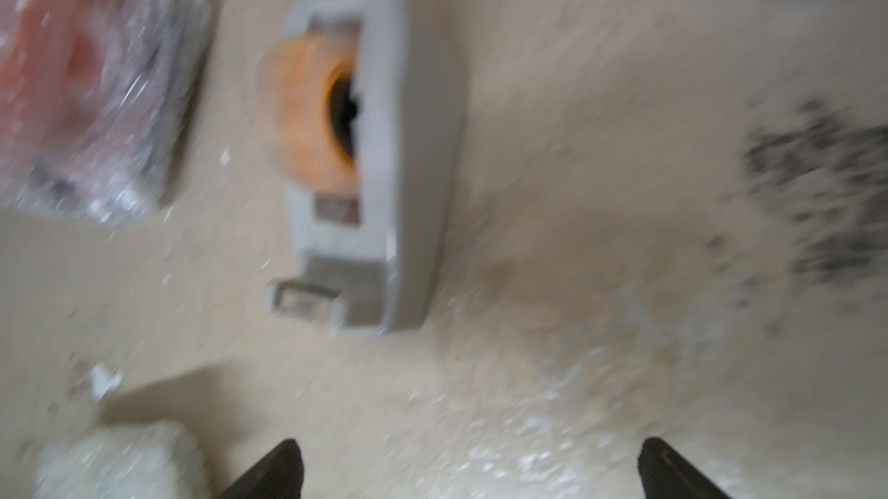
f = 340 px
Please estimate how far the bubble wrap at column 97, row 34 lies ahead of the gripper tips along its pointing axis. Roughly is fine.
134 mm.
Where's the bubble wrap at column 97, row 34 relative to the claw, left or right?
Left.
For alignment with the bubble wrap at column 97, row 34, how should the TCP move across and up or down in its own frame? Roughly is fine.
Left: 185 mm, up: 109 mm.
